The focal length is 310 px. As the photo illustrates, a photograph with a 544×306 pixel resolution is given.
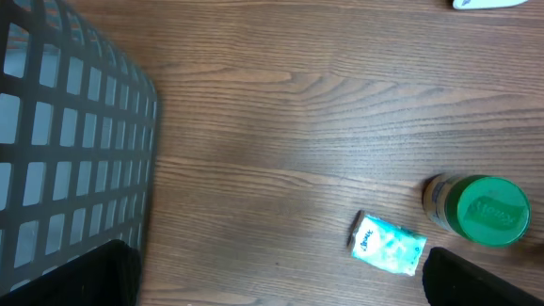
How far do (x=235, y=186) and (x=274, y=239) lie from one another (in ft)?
0.268

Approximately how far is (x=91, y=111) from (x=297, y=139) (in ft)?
0.738

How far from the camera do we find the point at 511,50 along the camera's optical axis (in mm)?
358

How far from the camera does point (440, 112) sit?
36.5cm

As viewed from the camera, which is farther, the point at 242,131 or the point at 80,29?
the point at 242,131

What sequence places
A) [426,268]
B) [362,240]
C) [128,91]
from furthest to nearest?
1. [362,240]
2. [128,91]
3. [426,268]

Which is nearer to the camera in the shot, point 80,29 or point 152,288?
point 80,29

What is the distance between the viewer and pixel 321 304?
374 mm

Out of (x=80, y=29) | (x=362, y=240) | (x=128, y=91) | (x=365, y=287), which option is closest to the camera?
(x=80, y=29)

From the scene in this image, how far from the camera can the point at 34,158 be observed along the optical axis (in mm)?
181

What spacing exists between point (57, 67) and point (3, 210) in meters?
0.089

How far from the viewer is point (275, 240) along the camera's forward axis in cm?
38.2

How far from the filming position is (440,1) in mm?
368

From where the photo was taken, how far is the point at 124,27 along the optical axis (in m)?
0.410

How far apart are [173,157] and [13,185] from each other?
0.758 feet

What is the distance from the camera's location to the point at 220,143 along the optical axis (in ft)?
1.285

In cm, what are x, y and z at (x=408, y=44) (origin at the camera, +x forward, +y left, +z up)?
(37.1, -16.9, 13.4)

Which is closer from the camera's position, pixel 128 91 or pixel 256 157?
pixel 128 91

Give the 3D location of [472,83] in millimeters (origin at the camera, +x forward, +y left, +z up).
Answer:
(362, -242, 84)

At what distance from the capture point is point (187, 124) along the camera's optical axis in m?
0.397

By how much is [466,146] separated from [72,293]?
0.405m

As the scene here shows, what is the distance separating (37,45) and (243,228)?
28.1cm

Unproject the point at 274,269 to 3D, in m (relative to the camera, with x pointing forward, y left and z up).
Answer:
(0.381, -0.003, -0.145)
